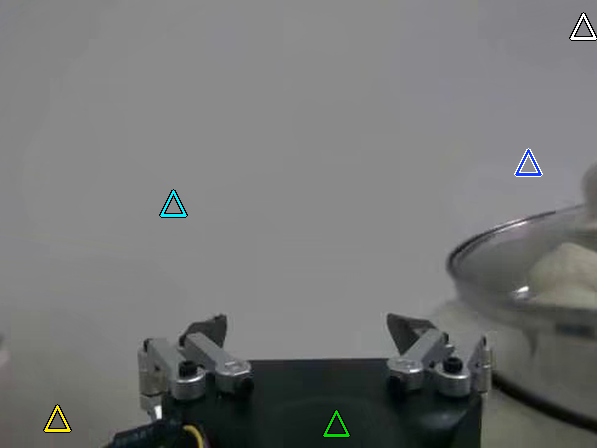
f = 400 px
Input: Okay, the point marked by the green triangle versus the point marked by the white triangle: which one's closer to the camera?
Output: The point marked by the green triangle.
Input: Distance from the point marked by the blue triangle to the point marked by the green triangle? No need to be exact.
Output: 62 cm.
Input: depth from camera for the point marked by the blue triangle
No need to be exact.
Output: 62 cm.
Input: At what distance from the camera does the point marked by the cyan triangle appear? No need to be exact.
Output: 58 cm.
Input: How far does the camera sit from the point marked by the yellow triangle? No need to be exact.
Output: 59 cm.
